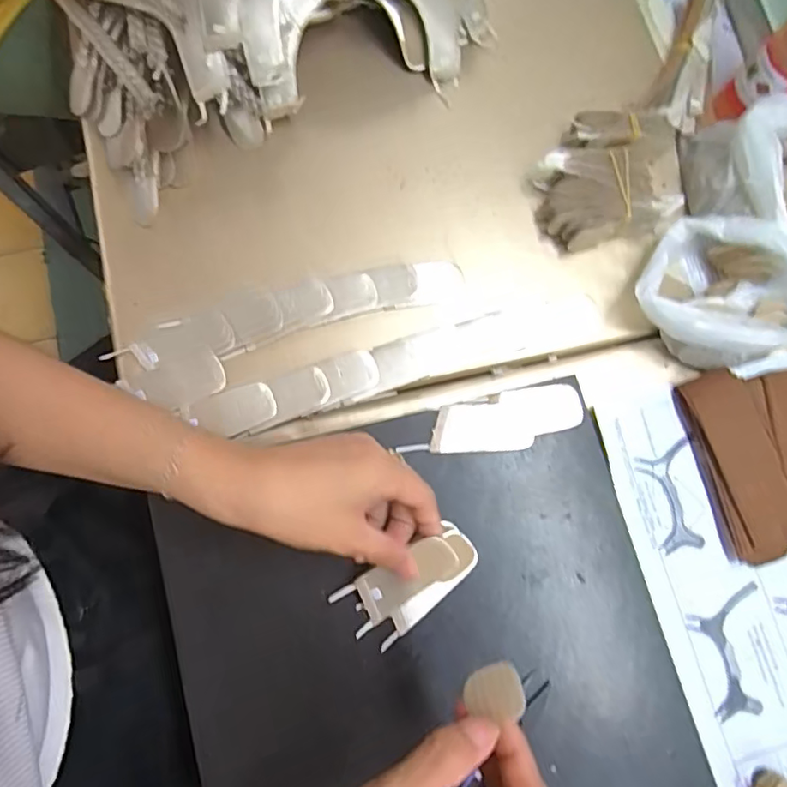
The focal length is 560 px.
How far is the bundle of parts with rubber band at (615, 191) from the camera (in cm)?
43.2
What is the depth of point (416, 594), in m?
0.344
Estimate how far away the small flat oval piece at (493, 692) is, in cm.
26.0
